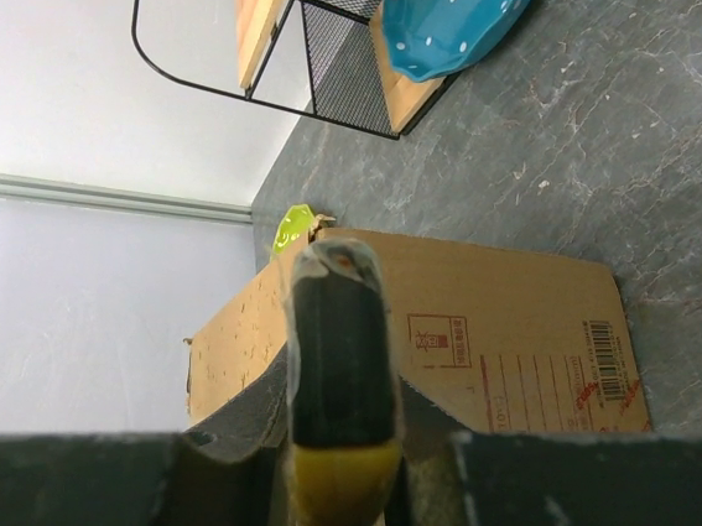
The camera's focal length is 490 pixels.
The camera sees point (462,81) at a depth of 16.1 in.
Relative to the camera, point (482,284) sits at a depth of 8.6 in.
Point (3,245) has a depth from the camera of 30.5 in.
Out of point (598,15) and point (505,498), closest to the camera is point (505,498).
The camera is separated from point (390,104) by 19.0 in.
In this image, the depth of point (406,171) is roughly 18.7 in.
